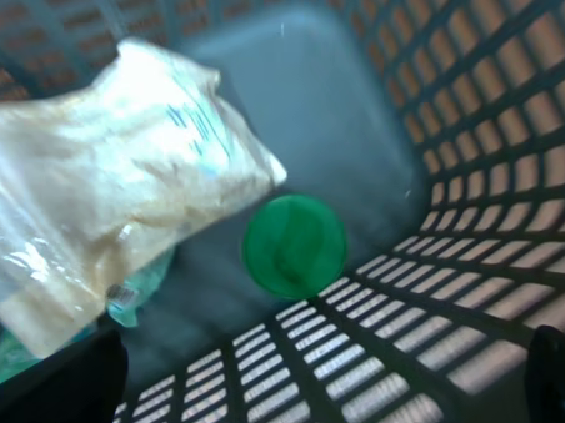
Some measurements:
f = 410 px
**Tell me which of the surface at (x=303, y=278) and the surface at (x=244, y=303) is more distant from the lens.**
I'd go with the surface at (x=244, y=303).

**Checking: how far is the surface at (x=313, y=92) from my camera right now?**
0.346 metres from the camera.

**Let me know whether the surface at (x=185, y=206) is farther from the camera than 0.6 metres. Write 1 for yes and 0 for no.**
0

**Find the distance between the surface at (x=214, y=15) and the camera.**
About 0.305 metres.

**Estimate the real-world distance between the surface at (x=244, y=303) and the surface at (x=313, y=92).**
I'd say 0.185 metres.

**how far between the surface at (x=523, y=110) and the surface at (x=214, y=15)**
It comes to 0.226 metres.

